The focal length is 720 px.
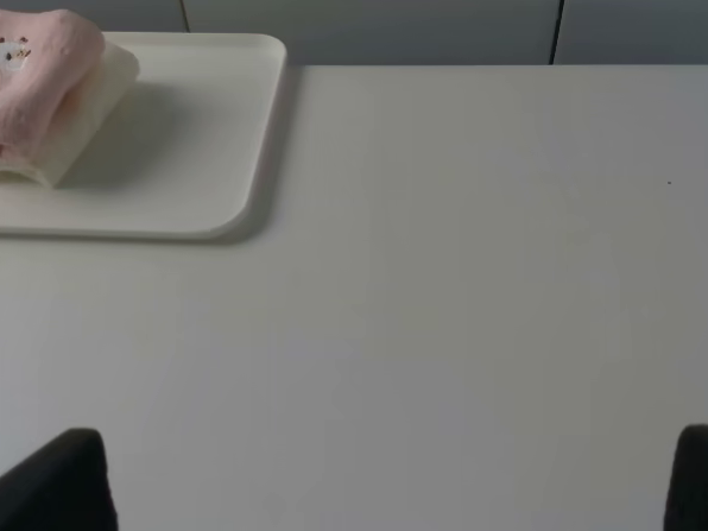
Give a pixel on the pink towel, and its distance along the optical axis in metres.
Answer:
(30,86), 0.526 metres

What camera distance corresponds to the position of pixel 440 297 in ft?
1.495

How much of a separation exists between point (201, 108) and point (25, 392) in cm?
27.5

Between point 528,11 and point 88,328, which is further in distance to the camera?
point 528,11

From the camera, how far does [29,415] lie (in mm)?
408

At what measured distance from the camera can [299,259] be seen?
18.80 inches

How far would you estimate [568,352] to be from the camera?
0.430m

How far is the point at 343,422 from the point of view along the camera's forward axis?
15.80 inches

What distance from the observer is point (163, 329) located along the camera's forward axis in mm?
444

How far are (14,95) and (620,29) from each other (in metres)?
0.539

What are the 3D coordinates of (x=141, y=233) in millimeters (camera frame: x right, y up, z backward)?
(-145, 22, -498)

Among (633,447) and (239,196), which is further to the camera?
(239,196)

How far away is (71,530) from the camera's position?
11.5 centimetres

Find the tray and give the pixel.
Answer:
(209, 157)

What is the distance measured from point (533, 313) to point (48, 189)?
1.166 ft

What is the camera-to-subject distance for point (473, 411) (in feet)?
1.328

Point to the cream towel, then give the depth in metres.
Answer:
(83, 121), 0.564 metres

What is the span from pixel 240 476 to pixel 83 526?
0.272m

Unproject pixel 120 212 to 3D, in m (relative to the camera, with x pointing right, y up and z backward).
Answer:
(-0.166, 0.038, -0.519)

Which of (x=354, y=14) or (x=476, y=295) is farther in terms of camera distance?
(x=354, y=14)
